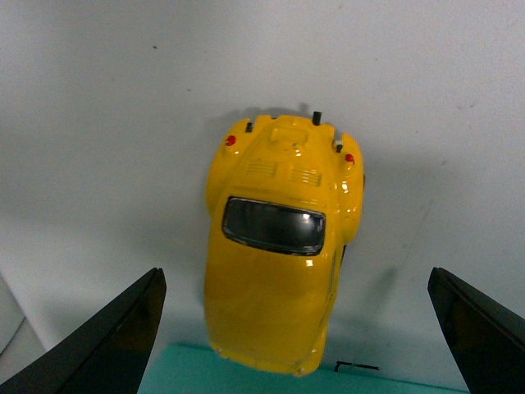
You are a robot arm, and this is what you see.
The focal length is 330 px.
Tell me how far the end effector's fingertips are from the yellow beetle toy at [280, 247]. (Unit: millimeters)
29
